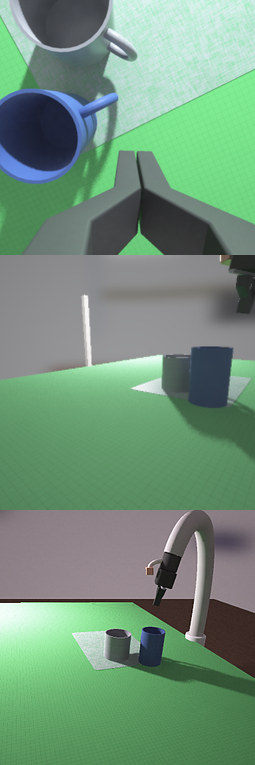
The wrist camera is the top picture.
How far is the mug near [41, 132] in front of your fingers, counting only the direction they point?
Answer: 17.1 centimeters
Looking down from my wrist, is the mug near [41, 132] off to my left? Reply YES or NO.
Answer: YES
